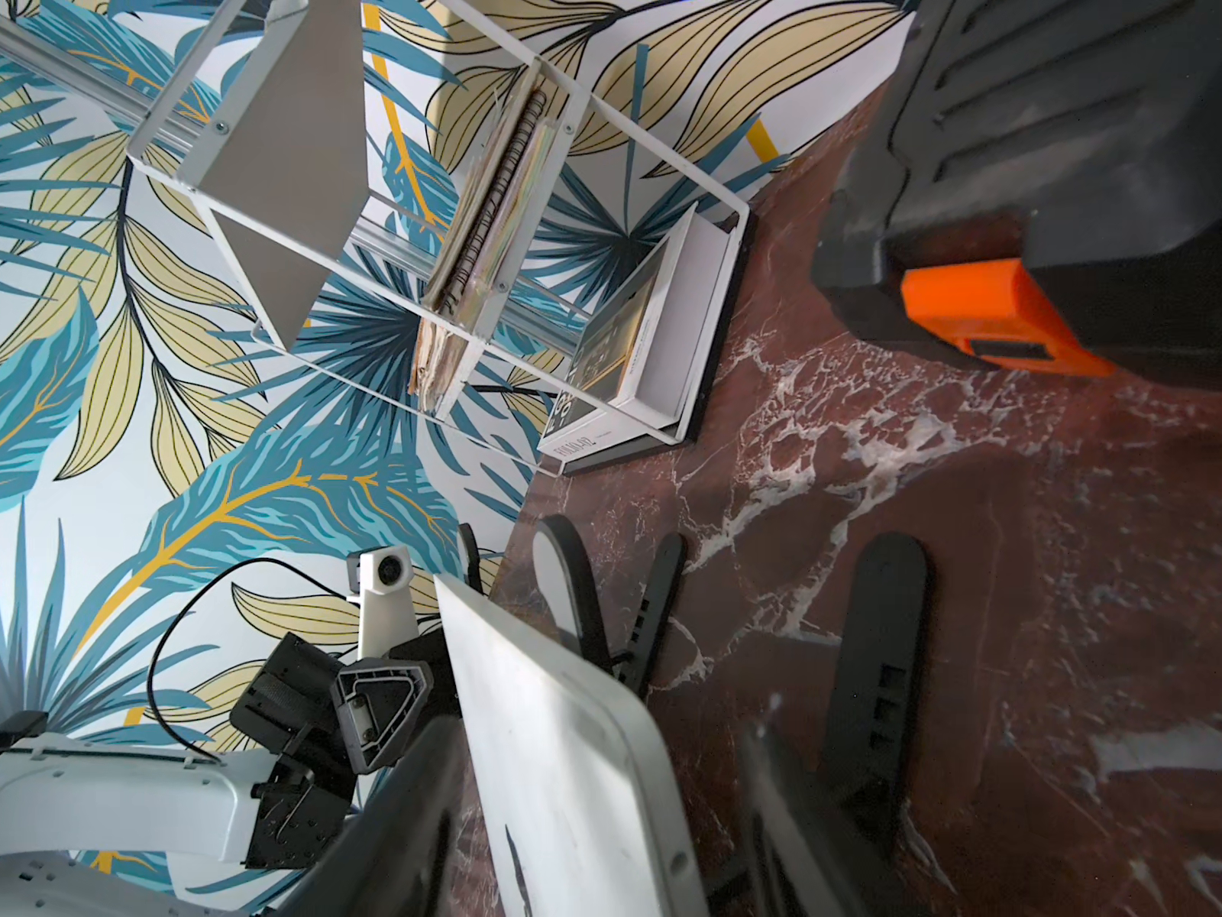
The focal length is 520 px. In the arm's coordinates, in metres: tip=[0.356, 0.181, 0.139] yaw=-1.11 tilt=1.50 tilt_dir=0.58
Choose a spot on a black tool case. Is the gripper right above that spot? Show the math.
Black tool case: at (1115, 141)
Spot straight below the gripper: (599, 744)
Gap right in the image ~ 0.126 m
Gap up in the image ~ 0.070 m
Image right, in the arm's axes = (cos(yaw), sin(yaw)) = (cos(-1.11), sin(-1.11)) = (0.445, -0.896)
Image up, in the arm's axes = (-sin(yaw), cos(yaw)) = (0.896, 0.445)
Move = gap right * image right + gap up * image up = 0.126 * (0.445, -0.896) + 0.070 * (0.896, 0.445) = (0.119, -0.082) m
Target = tip + move = (0.356, 0.181) + (0.119, -0.082) = (0.475, 0.099) m
Length of the move = sqrt(0.119**2 + (-0.082)**2) = 0.145 m
Lined up (within 0.02 m)? 0.145 >= 0.02, so no
